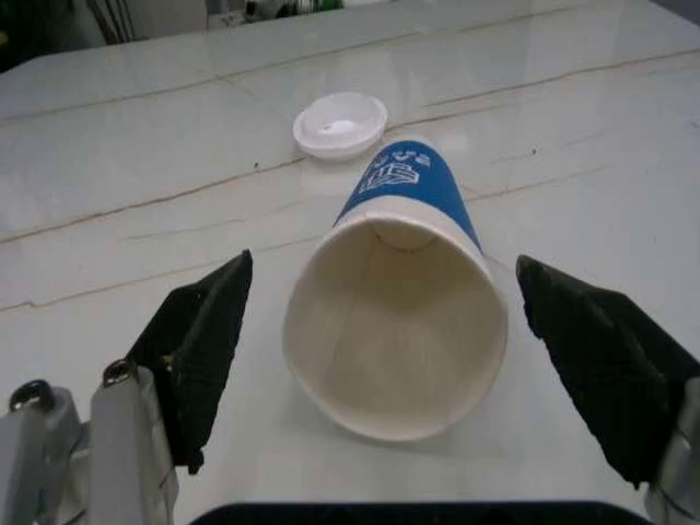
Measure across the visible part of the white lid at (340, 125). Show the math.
Actual size ~ 9.4 cm
Edges: (293, 125), (385, 125)
Size in pixels = 385 - 293 = 92 px
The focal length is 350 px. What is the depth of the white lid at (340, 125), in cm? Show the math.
Distance from the camera = focal length * actual size / size in pixels = 350 * 9.4 / 92 = 35.8 cm
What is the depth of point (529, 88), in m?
0.371
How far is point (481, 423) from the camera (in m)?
0.159
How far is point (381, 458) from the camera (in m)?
0.155
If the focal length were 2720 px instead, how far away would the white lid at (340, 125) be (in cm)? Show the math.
Distance from the camera = focal length * actual size / size in pixels = 2720 * 9.4 / 92 = 277.9 cm
